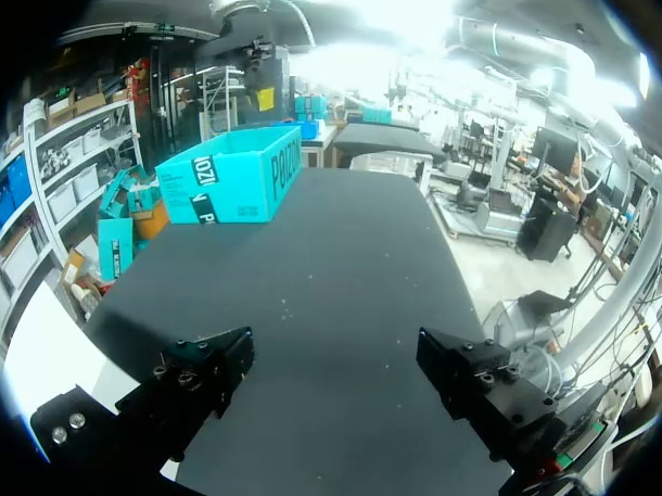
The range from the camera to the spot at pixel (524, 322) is 698mm.
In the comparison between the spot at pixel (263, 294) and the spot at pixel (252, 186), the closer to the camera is the spot at pixel (263, 294).
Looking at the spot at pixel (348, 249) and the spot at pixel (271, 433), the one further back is the spot at pixel (348, 249).
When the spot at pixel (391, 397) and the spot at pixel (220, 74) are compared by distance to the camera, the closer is the spot at pixel (391, 397).
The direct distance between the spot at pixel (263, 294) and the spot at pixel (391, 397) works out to 226mm.
